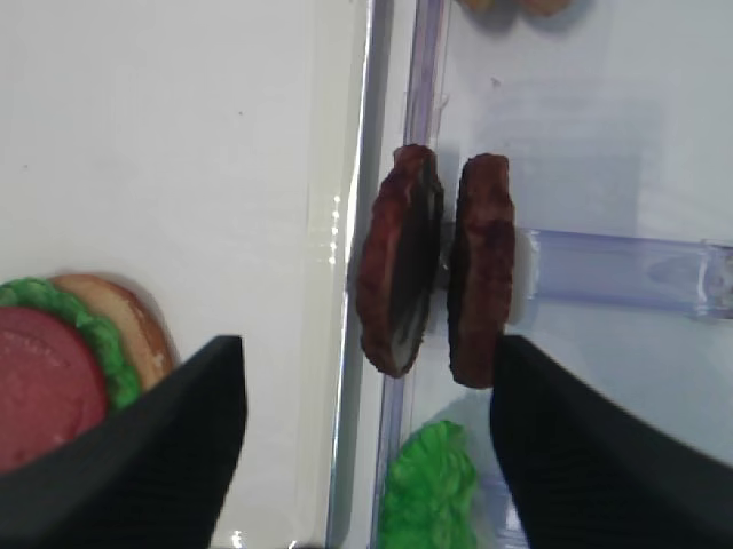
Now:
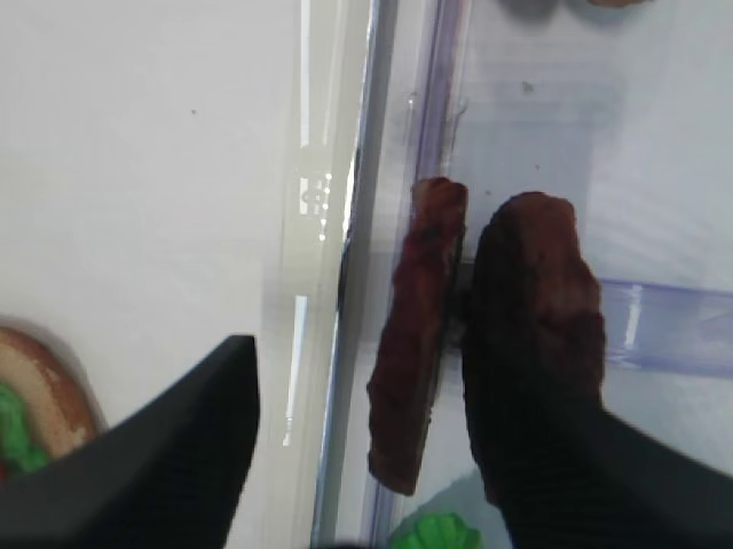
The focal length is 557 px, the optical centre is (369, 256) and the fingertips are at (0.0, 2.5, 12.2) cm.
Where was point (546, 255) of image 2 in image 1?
[479, 188]
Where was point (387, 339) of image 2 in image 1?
[366, 246]
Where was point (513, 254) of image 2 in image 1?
[463, 195]
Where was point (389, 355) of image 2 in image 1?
[367, 255]
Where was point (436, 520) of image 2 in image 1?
[435, 429]
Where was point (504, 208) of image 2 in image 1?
[464, 169]
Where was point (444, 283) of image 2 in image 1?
[406, 208]
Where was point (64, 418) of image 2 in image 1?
[148, 344]
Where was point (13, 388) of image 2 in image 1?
[111, 320]
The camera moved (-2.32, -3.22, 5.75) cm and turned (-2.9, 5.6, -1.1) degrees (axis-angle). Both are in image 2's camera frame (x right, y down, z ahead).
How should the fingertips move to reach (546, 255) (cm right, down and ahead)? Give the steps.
Same point in image 1: (479, 188)
Lens distortion: small
With the camera's turn undone = (479, 188) rotated by (2.9, -5.6, 1.1) degrees = (425, 162)
Disparity in x = 425 − 546 = -121 px
Pixels from centre = 425 − 369 = 56 px
Depth = (focal length × move right − pixels from centre × move ahead) ÷ disparity = (557 × (-2.32) − 56 × 5.75) ÷ (-121) = (-1292.24 − 322) ÷ (-121) = -1614.24 ÷ (-121) = 13.3 cm
Right of the camera = (x − centre x) × depth ÷ focal length = (546 − 369) × 13.3 ÷ 557 = 4.2 cm
Down from the camera = (y − centre y) × depth ÷ focal length = (255 − 256) × 13.3 ÷ 557 = 0.0 cm
Offset = (right, down, depth) − fingertips = (4.2, 0.0, 13.3) − (0.0, 2.5, 12.2) = (4.2, -2.5, 1.1) cm
Would closing now pinch that exact spot? no
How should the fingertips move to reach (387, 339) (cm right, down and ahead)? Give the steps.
Same point in image 1: (366, 246)
Lens distortion: small
With the camera's turn undone = (366, 246) rotated by (2.9, -5.6, 1.1) degrees = (312, 217)
Disparity in y = 217 − 339 = -122 px
Pixels from centre = 217 − 256 = -39 px
Depth = (focal length × move down − pixels from centre × move ahead) ÷ disparity = (557 × (-3.22) − (-39) × 5.75) ÷ (-122) = (-1793.54 − (-224.25)) ÷ (-122) = -1569.29 ÷ (-122) = 12.9 cm
Right of the camera = (x − centre x) × depth ÷ focal length = (387 − 369) × 12.9 ÷ 557 = 0.4 cm
Down from the camera = (y − centre y) × depth ÷ focal length = (339 − 256) × 12.9 ÷ 557 = 1.9 cm
Offset = (right, down, depth) − fingertips = (0.4, 1.9, 12.9) − (0.0, 2.5, 12.2) = (0.4, -0.6, 0.7) cm
Would closing now pinch that exact spot? maybe
